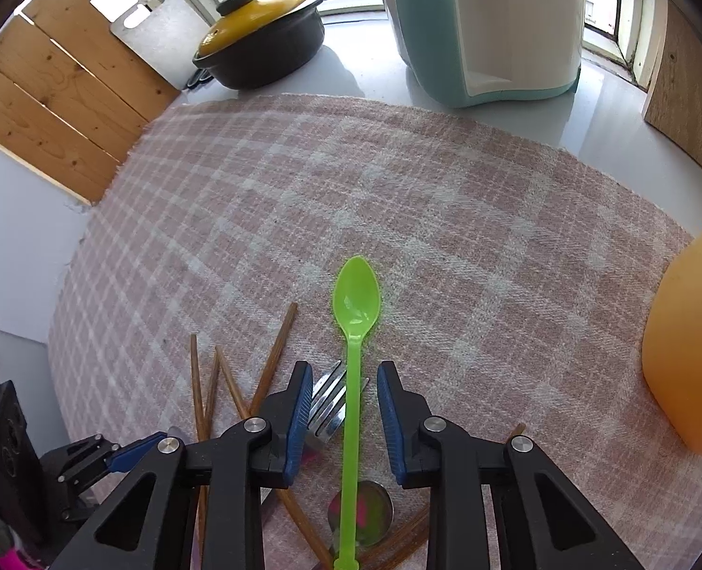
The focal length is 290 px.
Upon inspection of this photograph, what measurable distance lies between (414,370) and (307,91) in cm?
26.7

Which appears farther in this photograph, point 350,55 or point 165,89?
point 165,89

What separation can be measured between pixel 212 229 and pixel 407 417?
203mm

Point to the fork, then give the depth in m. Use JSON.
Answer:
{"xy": [330, 401], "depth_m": 0.138}

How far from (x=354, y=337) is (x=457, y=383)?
0.183 feet

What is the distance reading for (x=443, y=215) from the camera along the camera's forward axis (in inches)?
6.09

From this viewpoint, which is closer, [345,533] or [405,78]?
[345,533]

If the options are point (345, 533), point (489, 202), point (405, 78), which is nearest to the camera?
point (345, 533)

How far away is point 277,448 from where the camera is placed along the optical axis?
68 mm

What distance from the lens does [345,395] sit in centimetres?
13.8

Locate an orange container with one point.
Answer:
(691, 359)

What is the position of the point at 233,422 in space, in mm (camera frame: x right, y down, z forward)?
(-73, 85, 155)

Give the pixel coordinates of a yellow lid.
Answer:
(250,17)

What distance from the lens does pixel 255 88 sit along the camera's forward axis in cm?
27.7

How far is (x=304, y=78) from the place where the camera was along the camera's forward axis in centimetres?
25.4

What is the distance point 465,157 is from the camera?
0.529 feet

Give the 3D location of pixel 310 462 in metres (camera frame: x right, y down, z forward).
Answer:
(-0.022, 0.095, 0.135)

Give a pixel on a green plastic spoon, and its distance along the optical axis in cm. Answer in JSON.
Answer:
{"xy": [357, 292], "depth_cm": 14.8}

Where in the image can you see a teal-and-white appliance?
(487, 43)

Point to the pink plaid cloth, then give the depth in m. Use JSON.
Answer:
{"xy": [445, 193], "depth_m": 0.158}

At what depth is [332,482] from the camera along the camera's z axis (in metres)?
0.128

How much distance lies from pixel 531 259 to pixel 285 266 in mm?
142

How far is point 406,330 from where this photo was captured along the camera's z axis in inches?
5.61
